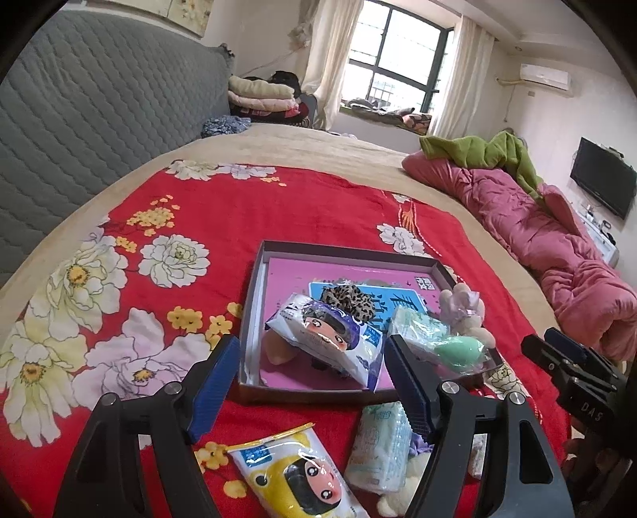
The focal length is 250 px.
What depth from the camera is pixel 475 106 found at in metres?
2.069

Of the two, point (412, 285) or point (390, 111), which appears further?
point (390, 111)

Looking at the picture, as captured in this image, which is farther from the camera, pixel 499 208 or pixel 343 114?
pixel 343 114

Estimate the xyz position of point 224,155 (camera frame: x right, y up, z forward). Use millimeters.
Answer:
(-298, 393, 715)

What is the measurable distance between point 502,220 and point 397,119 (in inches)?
92.12

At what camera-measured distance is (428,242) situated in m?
0.492

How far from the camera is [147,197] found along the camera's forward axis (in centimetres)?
39.7

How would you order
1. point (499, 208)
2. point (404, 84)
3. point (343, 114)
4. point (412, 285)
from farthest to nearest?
point (404, 84) → point (343, 114) → point (499, 208) → point (412, 285)

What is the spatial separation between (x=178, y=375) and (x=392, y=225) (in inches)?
19.36

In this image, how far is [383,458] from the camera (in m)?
0.136

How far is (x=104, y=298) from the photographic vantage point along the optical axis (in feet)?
0.702

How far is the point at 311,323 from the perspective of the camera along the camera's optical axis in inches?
8.09

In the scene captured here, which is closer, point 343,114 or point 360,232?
point 360,232

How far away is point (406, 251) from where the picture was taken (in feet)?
1.467

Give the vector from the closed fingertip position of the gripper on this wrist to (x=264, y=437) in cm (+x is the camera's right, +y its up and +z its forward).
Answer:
(-4.0, -9.9, 3.5)

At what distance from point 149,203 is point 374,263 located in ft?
1.415

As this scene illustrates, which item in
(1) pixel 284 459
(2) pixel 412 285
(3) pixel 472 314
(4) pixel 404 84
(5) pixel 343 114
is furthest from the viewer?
(4) pixel 404 84

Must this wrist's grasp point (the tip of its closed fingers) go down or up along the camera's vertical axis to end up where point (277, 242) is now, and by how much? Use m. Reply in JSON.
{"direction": "up", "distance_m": 0.080}

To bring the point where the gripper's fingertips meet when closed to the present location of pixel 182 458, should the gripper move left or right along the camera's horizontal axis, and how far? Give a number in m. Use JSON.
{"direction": "left", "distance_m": 0.034}

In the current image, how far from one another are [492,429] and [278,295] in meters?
0.273

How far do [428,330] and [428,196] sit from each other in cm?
73.1

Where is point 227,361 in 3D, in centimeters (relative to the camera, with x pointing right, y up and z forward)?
(-3.8, -3.9, 10.0)

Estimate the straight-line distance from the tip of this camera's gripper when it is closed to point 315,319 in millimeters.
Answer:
82

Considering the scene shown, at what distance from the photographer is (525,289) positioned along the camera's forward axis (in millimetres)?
481

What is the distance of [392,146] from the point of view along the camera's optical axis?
100.81 inches

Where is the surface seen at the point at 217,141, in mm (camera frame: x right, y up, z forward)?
(-404, 555, 869)

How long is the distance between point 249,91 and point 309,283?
1.708m
